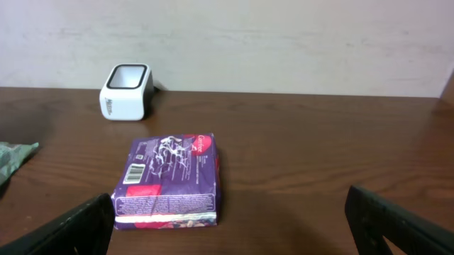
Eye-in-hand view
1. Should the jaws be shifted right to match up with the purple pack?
No
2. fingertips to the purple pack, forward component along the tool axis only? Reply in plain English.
11.8 cm.
